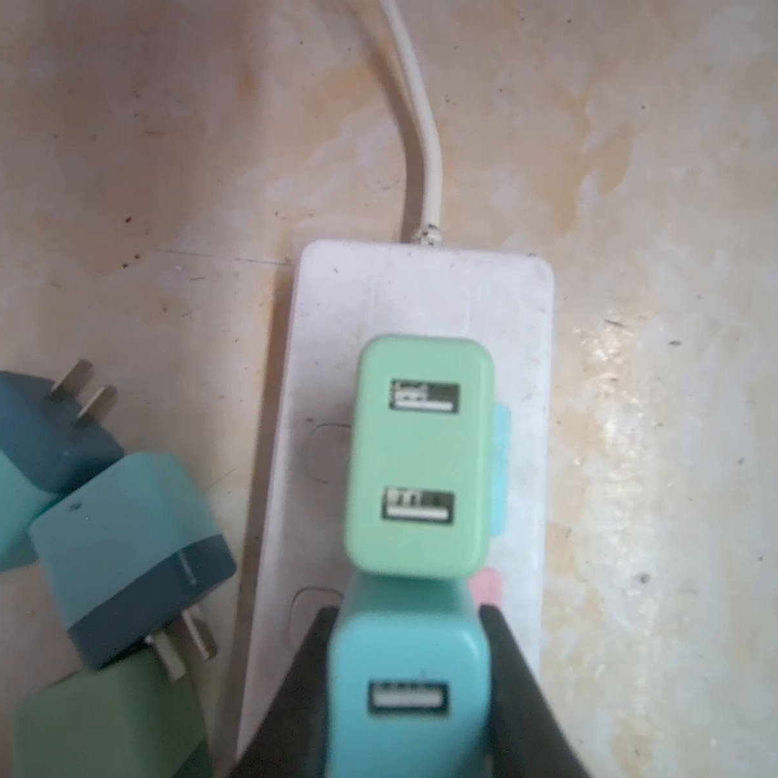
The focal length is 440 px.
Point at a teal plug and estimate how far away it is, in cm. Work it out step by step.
Location: (408, 688)
Endpoints: (328, 674), (490, 678)
Apparent size = sqrt((490 - 328)**2 + (678 - 674)**2) = 162 px
Real size ~ 2.5 cm
Distance = focal length * real size / apparent size = 440 * 2.5 / 162 = 6.8 cm
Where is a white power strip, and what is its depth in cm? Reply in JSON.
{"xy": [517, 303], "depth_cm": 12.4}
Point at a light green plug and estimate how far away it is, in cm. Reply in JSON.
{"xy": [419, 464], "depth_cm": 7.1}
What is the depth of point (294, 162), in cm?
16.7
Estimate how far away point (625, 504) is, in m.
0.147
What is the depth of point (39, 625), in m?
0.146
